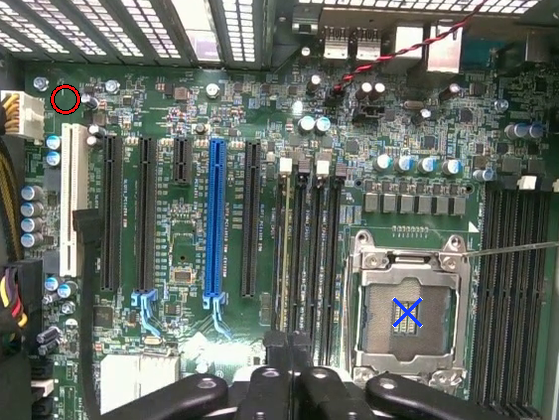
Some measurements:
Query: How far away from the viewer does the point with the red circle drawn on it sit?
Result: Close to 8.9 in.
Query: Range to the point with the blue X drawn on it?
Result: It's 9.4 in away.
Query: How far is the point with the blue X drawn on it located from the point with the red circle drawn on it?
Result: 9.5 in or so.
